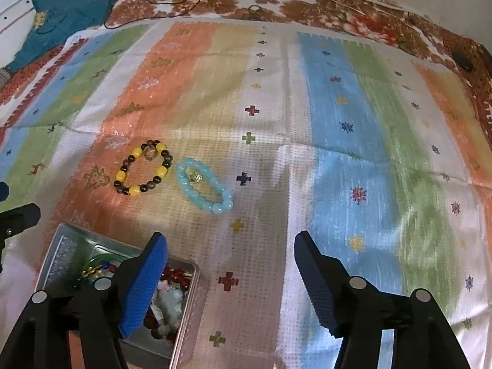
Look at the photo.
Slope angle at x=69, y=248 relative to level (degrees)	87 deg
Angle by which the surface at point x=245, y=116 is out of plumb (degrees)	90 deg
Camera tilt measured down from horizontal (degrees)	60 deg
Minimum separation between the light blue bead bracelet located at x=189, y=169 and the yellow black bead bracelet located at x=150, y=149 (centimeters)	1.2 cm
